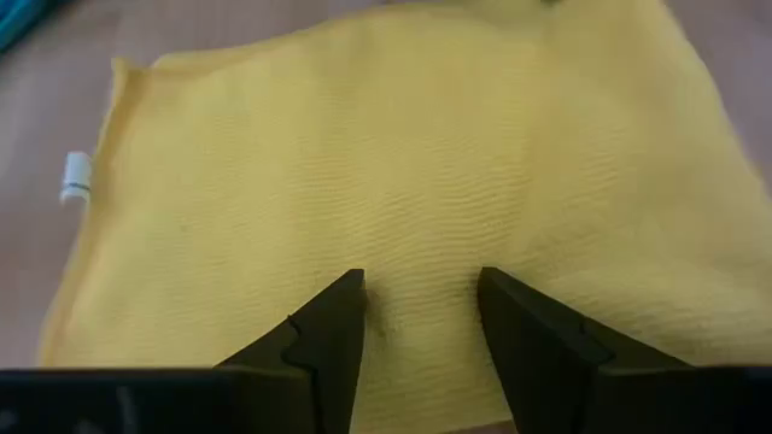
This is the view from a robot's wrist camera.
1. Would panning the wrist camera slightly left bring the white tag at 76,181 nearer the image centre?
yes
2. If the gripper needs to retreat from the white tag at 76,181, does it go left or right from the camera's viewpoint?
right
